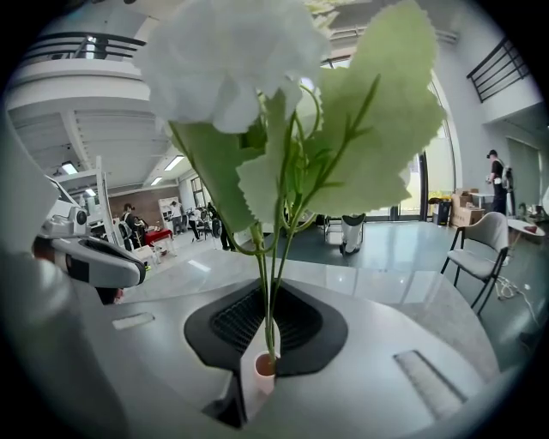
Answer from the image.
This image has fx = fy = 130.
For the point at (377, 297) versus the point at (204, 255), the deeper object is the point at (204, 255).
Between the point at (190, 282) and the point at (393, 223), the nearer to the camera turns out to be the point at (190, 282).
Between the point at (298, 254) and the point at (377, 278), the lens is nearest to the point at (377, 278).
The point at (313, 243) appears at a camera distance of 2308 mm.
